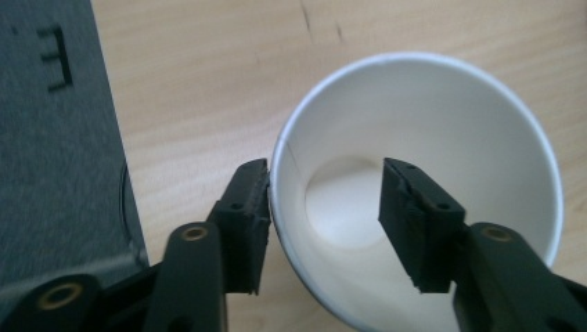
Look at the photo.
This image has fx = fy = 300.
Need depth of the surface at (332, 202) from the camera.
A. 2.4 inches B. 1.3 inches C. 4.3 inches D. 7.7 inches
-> D
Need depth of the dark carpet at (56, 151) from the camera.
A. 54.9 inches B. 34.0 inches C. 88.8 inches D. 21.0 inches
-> B
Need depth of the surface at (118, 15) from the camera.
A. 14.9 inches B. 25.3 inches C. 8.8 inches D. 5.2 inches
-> C
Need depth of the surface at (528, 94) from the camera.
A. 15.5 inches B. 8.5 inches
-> B
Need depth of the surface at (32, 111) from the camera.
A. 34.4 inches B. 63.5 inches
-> A
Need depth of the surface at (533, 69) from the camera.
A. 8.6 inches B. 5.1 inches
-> A
